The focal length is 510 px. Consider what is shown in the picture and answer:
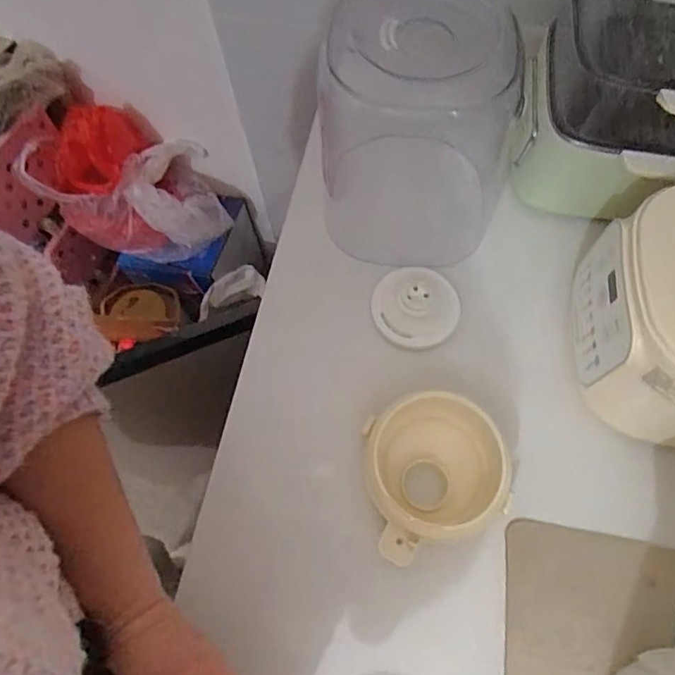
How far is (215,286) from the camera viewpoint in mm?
1144

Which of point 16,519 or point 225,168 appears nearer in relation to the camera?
point 16,519

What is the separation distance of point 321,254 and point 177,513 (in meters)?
0.86

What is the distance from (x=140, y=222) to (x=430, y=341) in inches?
28.68

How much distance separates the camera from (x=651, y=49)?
475mm

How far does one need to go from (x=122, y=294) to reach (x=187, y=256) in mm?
199

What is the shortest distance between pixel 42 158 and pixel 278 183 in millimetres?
431

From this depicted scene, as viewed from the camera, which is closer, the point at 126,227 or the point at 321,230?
the point at 321,230

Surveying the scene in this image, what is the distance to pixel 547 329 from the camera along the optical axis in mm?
513

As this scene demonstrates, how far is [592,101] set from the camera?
535 mm

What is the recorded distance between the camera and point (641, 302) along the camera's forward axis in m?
0.41

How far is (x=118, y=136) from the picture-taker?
925 mm

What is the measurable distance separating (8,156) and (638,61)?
98.0 cm

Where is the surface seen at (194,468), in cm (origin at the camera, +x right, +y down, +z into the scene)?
(-31.3, 28.5, 119.0)

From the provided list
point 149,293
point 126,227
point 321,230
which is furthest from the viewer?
point 149,293

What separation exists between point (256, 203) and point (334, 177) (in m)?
0.46

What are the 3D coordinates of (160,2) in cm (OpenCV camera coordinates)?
(-27.2, -51.7, 75.9)

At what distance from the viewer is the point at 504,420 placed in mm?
521

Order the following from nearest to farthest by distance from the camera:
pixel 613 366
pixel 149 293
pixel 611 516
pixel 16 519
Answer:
pixel 16 519
pixel 613 366
pixel 611 516
pixel 149 293

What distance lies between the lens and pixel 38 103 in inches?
34.47

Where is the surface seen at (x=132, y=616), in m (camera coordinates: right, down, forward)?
(-0.141, 0.191, 0.386)

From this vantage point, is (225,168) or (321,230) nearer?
(321,230)

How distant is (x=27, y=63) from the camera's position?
0.84 meters
